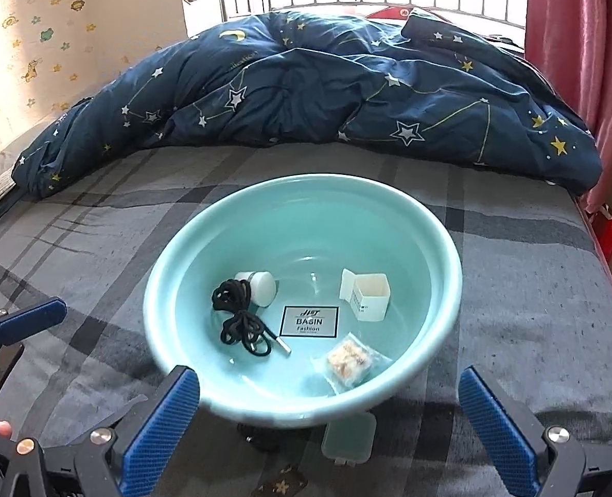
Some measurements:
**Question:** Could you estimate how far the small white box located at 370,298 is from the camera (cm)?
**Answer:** 29.0 cm

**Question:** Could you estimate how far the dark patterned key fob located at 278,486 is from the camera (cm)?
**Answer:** 19.3 cm

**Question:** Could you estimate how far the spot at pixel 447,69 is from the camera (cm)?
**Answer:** 45.5 cm

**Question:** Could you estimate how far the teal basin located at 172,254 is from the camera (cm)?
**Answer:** 29.3 cm

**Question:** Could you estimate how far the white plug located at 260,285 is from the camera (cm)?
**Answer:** 33.0 cm

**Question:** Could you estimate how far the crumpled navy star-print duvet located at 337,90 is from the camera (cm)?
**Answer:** 51.8 cm

